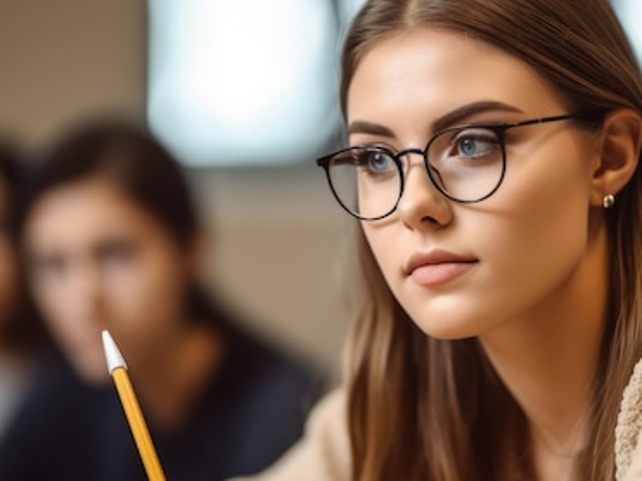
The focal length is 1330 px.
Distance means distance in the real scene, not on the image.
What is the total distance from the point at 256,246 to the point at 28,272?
1.87 meters

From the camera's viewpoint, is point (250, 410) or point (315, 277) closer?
point (250, 410)

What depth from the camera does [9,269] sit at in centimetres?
307

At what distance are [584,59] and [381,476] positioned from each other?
47cm

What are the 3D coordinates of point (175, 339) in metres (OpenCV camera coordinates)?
(-0.24, 0.17, 2.21)

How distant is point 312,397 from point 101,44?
2.57 m

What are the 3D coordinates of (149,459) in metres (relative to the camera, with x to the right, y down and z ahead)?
(-0.13, 0.16, 1.00)

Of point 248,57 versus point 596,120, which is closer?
point 596,120

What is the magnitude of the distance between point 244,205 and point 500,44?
10.3ft

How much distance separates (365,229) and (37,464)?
4.26 feet

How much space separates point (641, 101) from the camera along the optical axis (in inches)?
47.7

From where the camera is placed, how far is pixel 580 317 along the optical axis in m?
1.21

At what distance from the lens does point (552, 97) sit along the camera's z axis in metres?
1.13

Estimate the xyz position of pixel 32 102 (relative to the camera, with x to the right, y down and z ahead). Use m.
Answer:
(-0.92, -0.44, 4.29)

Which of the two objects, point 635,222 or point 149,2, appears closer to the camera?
point 635,222

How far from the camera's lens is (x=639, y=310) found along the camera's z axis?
118cm

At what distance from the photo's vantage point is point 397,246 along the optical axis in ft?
3.68

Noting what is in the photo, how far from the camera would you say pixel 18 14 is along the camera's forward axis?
4.31m

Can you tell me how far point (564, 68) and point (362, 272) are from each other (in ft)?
1.17

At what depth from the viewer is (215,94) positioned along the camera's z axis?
13.9 ft

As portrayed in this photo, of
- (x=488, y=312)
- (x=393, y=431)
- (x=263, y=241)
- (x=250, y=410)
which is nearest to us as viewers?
(x=488, y=312)

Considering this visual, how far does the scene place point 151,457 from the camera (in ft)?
3.27

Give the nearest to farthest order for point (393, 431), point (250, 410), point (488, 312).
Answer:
point (488, 312)
point (393, 431)
point (250, 410)
